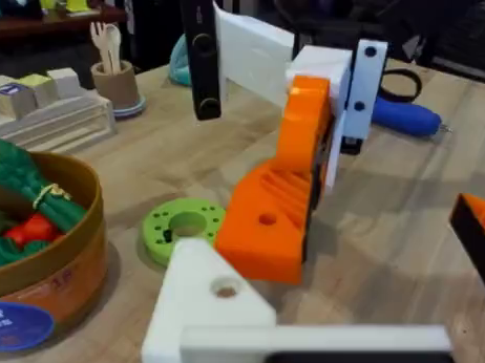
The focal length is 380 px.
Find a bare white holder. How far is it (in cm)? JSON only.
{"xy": [204, 305], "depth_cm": 10.3}
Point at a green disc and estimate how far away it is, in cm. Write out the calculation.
Location: (184, 225)
Edges: (145, 242), (222, 208)
Apparent span = √((222 − 145)² + (242 − 208)²) = 84 px
Actual span ≈ 8.5 cm
Distance from the camera = focal length × actual span ÷ apparent span = 380 × 8.5 ÷ 84 = 38.5 cm
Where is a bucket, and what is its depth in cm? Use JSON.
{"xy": [14, 247], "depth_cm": 28.1}
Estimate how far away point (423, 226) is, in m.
0.44
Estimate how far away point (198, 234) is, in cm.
39.1
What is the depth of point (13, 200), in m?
0.33
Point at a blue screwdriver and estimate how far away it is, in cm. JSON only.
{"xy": [407, 116], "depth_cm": 59.8}
